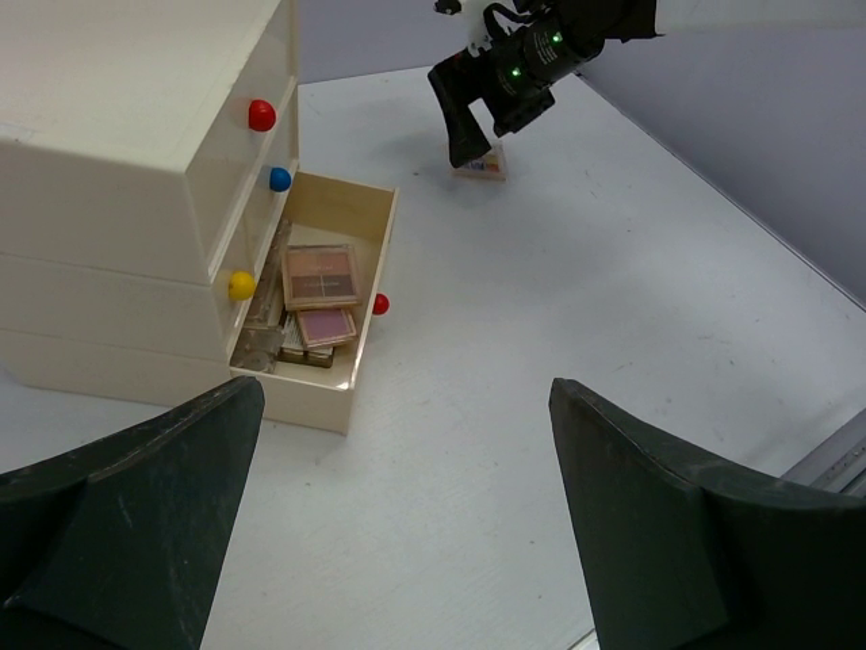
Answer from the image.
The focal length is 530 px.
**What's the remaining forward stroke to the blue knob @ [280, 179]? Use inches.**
Roughly 10.6 inches ahead of the tips.

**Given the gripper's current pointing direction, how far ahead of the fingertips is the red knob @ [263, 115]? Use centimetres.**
That'd be 22.9 centimetres.

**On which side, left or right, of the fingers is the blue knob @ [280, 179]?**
My answer: left.

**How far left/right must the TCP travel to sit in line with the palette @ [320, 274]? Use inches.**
Something like 3.5 inches left.

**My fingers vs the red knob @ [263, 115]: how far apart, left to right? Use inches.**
Should be 3.8 inches left.

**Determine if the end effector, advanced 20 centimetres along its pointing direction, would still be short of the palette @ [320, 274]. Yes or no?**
yes

